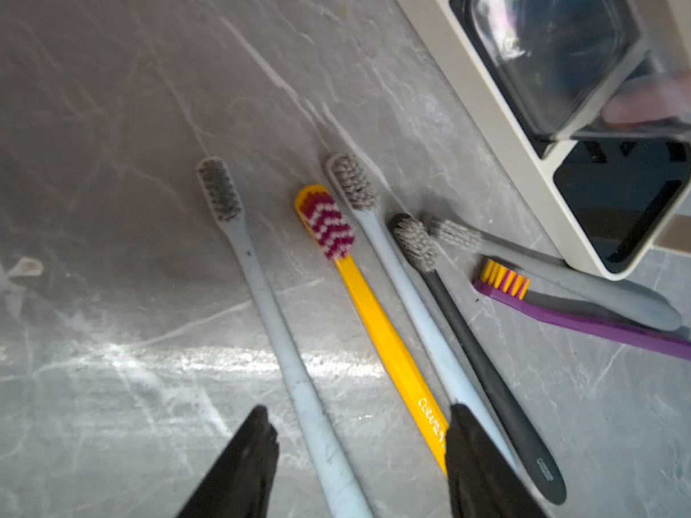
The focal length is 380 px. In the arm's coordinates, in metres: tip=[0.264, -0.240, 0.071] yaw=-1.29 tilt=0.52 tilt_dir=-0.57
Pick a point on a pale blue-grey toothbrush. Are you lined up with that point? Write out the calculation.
Pale blue-grey toothbrush: at (278, 325)
Going straight down, the gripper lands at: (304, 330)
Error right in the picture ≈ -0.009 m
Error up in the picture ≈ 0.004 m
Picture right, in the arm's axes = (cos(yaw), sin(yaw)) = (cos(-1.29), sin(-1.29)) = (0.277, -0.961)
Picture up, in the arm's axes = (-sin(yaw), cos(yaw)) = (0.961, 0.277)
Move = error right × picture right + error up × picture up = -0.009 × (0.277, -0.961) + 0.004 × (0.961, 0.277) = (0.001, 0.010) m
Target = tip + move = (0.264, -0.240) + (0.001, 0.010) = (0.265, -0.230) m
Length of the move = √(0.001² + 0.010²) = 0.010 m
Lined up (within 0.02 m)? 0.010 < 0.02, so yes
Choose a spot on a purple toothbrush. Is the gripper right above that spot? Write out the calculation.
Purple toothbrush: at (608, 326)
Going straight down, the gripper lands at: (304, 330)
Error right in the picture ≈ 0.158 m
Error up in the picture ≈ -0.021 m
Picture right, in the arm's axes = (cos(yaw), sin(yaw)) = (cos(-1.29), sin(-1.29)) = (0.277, -0.961)
Picture up, in the arm's axes = (-sin(yaw), cos(yaw)) = (0.961, 0.277)
Move = error right × picture right + error up × picture up = 0.158 × (0.277, -0.961) + (-0.021) × (0.961, 0.277) = (0.024, -0.158) m
Target = tip + move = (0.264, -0.240) + (0.024, -0.158) = (0.288, -0.398) m
Length of the move = √(0.024² + (-0.158)²) = 0.160 m
Lined up (within 0.02 m)? 0.160 ≥ 0.02, so no
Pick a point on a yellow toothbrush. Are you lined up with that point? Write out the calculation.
Yellow toothbrush: at (378, 335)
Going straight down, the gripper lands at: (304, 330)
Error right in the picture ≈ 0.029 m
Error up in the picture ≈ -0.004 m
Picture right, in the arm's axes = (cos(yaw), sin(yaw)) = (cos(-1.29), sin(-1.29)) = (0.277, -0.961)
Picture up, in the arm's axes = (-sin(yaw), cos(yaw)) = (0.961, 0.277)
Move = error right × picture right + error up × picture up = 0.029 × (0.277, -0.961) + (-0.004) × (0.961, 0.277) = (0.004, -0.029) m
Target = tip + move = (0.264, -0.240) + (0.004, -0.029) = (0.268, -0.269) m
Length of the move = √(0.004² + (-0.029)²) = 0.029 m
Lined up (within 0.02 m)? 0.029 ≥ 0.02, so no
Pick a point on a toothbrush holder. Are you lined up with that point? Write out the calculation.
Toothbrush holder: at (467, 68)
Going straight down, the gripper lands at: (304, 330)
Error right in the picture ≈ 0.060 m
Error up in the picture ≈ 0.091 m
Picture right, in the arm's axes = (cos(yaw), sin(yaw)) = (cos(-1.29), sin(-1.29)) = (0.277, -0.961)
Picture up, in the arm's axes = (-sin(yaw), cos(yaw)) = (0.961, 0.277)
Move = error right × picture right + error up × picture up = 0.060 × (0.277, -0.961) + 0.091 × (0.961, 0.277) = (0.104, -0.032) m
Target = tip + move = (0.264, -0.240) + (0.104, -0.032) = (0.368, -0.272) m
Length of the move = √(0.104² + (-0.032)²) = 0.109 m
Lined up (within 0.02 m)? 0.109 ≥ 0.02, so no
